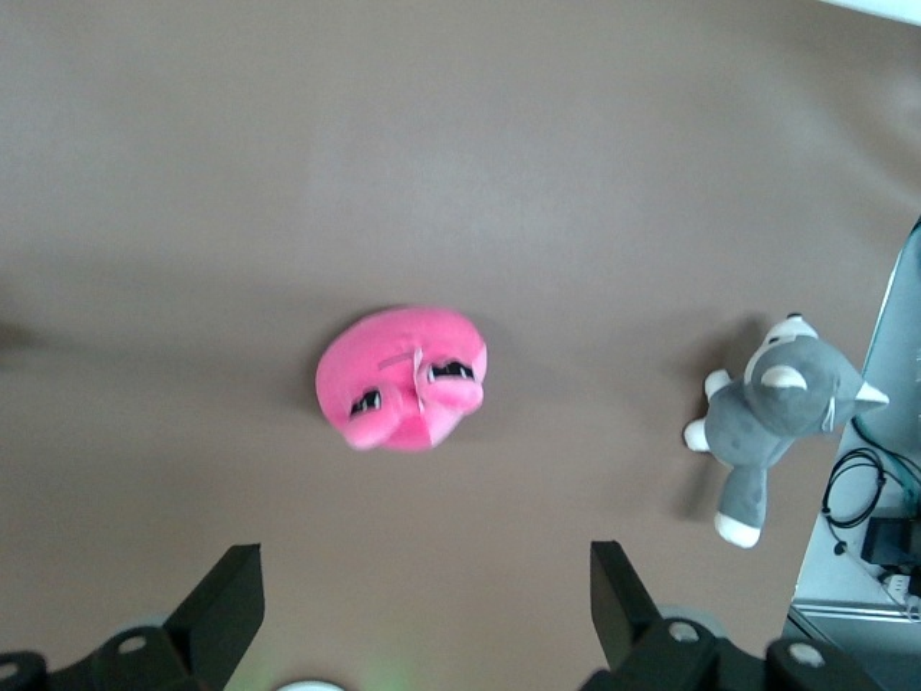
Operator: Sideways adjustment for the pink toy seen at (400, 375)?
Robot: left by 4.4 centimetres
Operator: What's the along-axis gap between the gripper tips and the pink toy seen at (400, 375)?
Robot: 35.1 centimetres
